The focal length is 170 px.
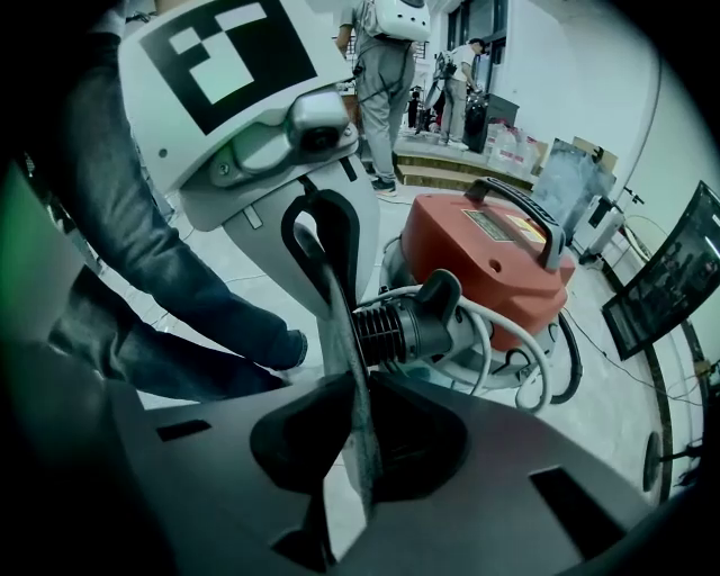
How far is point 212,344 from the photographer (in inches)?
20.65

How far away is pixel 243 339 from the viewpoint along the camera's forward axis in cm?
32.9

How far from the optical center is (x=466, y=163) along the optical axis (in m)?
1.370

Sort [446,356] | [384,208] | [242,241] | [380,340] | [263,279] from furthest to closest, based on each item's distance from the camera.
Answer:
[384,208] > [263,279] > [446,356] > [380,340] > [242,241]

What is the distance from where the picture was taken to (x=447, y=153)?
1.535m

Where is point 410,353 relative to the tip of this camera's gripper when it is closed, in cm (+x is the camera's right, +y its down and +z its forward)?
(4.4, -0.1, 2.3)

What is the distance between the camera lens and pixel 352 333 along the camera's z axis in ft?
0.390

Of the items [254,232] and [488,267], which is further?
[488,267]

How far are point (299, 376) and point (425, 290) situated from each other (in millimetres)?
495

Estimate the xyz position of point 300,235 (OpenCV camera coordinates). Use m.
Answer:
(-0.052, -0.045, 0.132)

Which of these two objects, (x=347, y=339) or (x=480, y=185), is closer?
(x=347, y=339)

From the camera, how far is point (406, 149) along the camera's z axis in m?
1.573

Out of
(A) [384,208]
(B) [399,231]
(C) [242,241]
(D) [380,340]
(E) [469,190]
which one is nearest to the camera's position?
(C) [242,241]

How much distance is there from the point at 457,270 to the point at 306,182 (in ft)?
0.415

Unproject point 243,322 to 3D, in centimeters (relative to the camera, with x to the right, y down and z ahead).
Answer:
(-26.2, 7.1, 32.1)

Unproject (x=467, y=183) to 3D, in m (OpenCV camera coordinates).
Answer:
(0.950, -0.973, 1.264)

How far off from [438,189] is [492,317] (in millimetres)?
1607

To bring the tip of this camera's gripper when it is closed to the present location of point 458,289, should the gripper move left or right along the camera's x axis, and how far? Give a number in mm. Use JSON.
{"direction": "right", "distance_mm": 67}

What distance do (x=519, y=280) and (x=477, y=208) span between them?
0.386 feet

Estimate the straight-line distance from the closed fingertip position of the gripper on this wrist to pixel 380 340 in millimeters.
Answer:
33

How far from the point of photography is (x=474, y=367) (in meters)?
0.159

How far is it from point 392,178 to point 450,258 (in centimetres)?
132.4

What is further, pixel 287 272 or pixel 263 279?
pixel 263 279

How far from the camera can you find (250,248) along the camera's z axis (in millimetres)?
84

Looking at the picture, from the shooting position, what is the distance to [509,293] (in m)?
0.108

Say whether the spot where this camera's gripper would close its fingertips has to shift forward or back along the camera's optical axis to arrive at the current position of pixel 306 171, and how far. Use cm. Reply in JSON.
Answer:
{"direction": "back", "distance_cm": 2.4}

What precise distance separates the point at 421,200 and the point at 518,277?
0.403 feet
